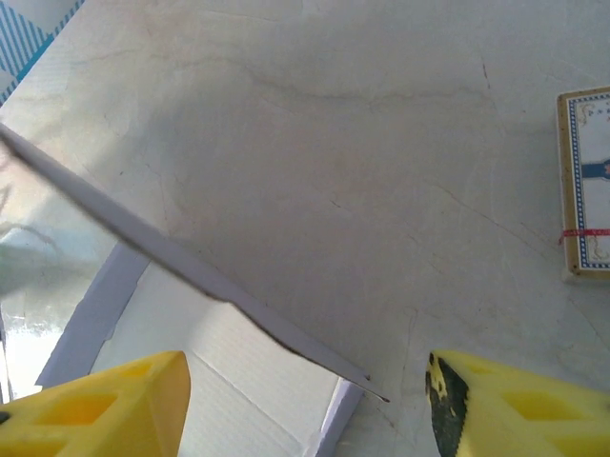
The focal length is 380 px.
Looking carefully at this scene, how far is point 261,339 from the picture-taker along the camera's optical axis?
23.3 cm

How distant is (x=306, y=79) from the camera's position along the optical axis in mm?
278

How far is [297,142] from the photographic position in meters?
0.265

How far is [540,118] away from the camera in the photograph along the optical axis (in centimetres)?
19.4

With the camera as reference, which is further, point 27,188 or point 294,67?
point 27,188

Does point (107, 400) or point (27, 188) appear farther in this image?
point (27, 188)

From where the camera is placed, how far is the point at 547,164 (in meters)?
0.186

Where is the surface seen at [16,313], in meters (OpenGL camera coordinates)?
(-0.284, -0.084, -0.371)

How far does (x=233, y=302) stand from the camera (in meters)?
0.251

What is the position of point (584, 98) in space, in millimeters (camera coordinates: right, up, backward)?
(130, 60, -170)

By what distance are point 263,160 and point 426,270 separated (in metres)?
0.141

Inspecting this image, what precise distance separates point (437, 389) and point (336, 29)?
0.877 feet

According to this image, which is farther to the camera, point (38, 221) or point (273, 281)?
point (38, 221)

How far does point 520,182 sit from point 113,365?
0.995 ft

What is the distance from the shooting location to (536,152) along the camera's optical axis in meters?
0.190

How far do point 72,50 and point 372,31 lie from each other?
42.3 cm

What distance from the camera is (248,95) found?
0.302 meters

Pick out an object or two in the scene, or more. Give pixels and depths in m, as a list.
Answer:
- small patterned card pack (586, 182): 0.160 m
